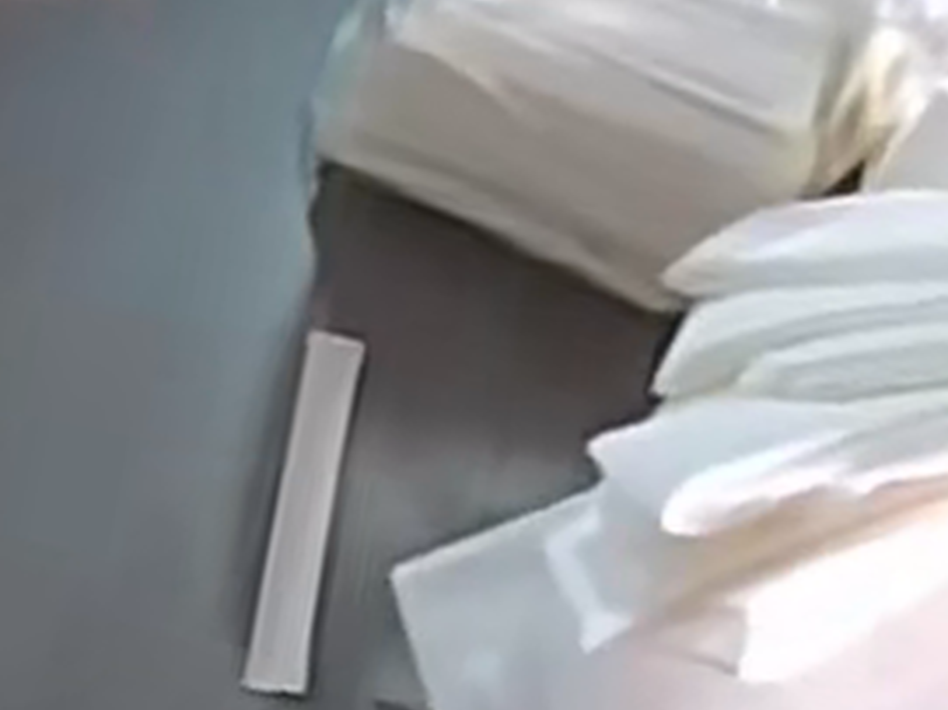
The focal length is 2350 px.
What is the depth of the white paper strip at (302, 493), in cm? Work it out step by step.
Edges: (334, 332), (272, 697)
Real size: about 8.4 cm
Size in pixels = sqrt((334 - 272)^2 + (697 - 332)^2) = 370 px
Depth = focal length * real size / size in pixels = 2350 * 8.4 / 370 = 53.4 cm
